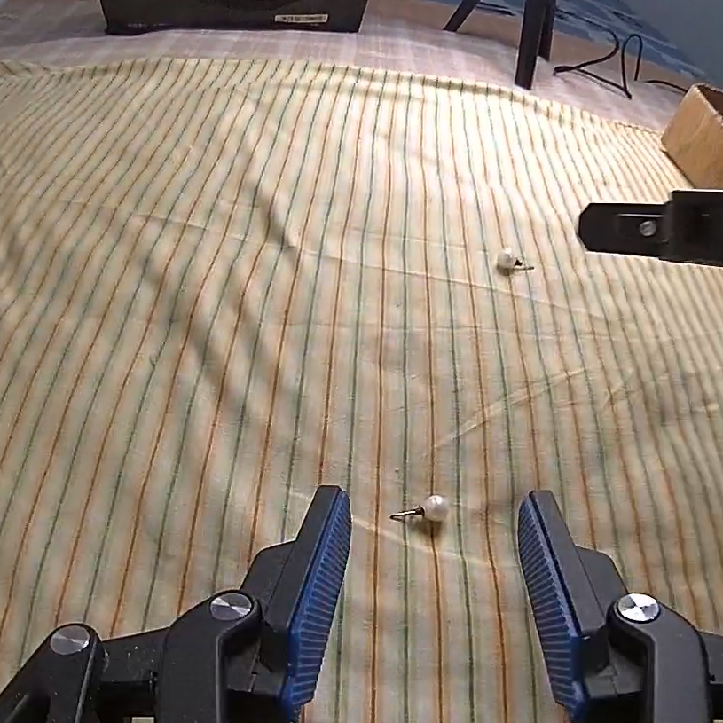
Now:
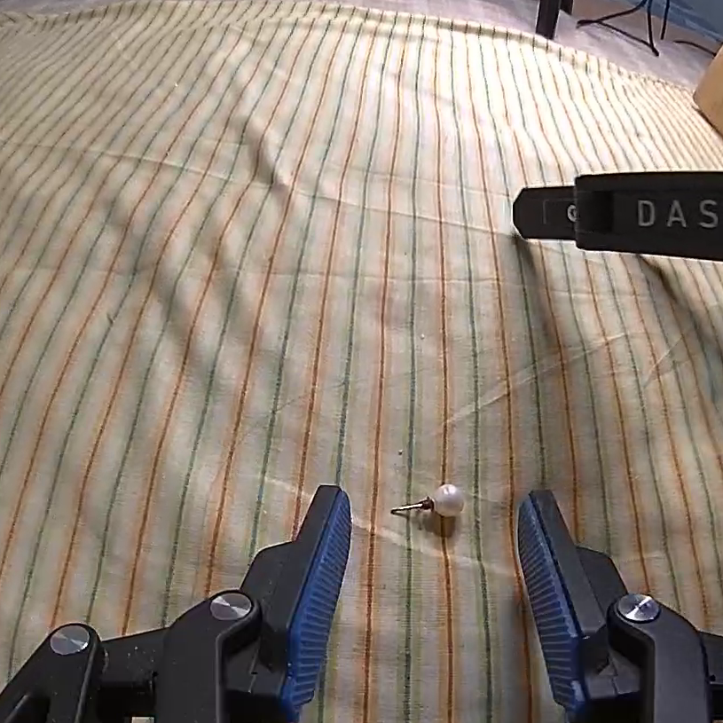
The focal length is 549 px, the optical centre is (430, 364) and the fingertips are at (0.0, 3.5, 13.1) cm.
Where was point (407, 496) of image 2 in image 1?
[403, 505]
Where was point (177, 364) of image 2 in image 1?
[214, 400]
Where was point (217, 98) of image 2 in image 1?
[229, 161]
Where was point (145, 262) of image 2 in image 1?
[180, 314]
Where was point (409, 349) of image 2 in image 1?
[402, 387]
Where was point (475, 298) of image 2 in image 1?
[456, 343]
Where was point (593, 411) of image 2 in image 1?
[555, 435]
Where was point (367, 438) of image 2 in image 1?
[370, 459]
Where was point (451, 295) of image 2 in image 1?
[437, 341]
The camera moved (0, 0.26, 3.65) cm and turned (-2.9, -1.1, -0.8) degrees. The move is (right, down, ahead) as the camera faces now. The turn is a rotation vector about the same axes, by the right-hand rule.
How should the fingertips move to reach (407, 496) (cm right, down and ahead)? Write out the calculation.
In image 1: (403, 505)
Lens distortion: small
Corrected for the turn = (403, 505) rotated by (2.9, 1.1, 0.8) degrees = (412, 475)
Disparity in y = 475 − 496 = -21 px
Pixels from centre = 475 − 364 = 111 px
Depth = (focal length × move down − pixels from centre × move ahead) ÷ disparity = (549 × 0.26 − 111 × 3.65) ÷ (-21) = (142.74 − 405.15) ÷ (-21) = -262.41 ÷ (-21) = 12.5 cm
Right of the camera = (x − centre x) × depth ÷ focal length = (407 − 430) × 12.5 ÷ 549 = -0.5 cm
Down from the camera = (y − centre y) × depth ÷ focal length = (496 − 364) × 12.5 ÷ 549 = 3.0 cm
From the fingertips = (right, down, depth) − fingertips = (-0.5, 3.0, 12.5) − (0.0, 3.5, 13.1) = (-0.5, -0.5, -0.6) cm
Between the fingers? yes
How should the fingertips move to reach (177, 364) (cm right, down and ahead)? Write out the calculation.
In image 1: (214, 400)
Lens distortion: too large to triangulate
Depth by eye ≈ 13.9 cm
Right of the camera ≈ -6.9 cm
Down from the camera ≈ 0.0 cm
From the fingertips = (right, down, depth) − fingertips = (-6.9, 0.0, 13.9) − (0.0, 3.5, 13.1) = (-6.9, -3.5, 0.8) cm
Between the fingers? no
